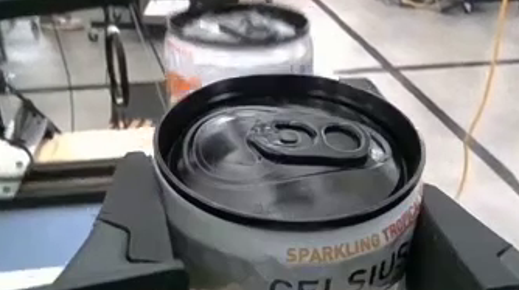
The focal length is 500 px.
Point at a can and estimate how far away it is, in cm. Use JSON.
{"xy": [244, 37], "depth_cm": 17.9}
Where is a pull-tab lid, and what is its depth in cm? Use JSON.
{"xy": [297, 154], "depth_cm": 9.5}
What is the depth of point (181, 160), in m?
0.10
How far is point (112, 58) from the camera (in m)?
1.61
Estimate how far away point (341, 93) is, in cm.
11.1
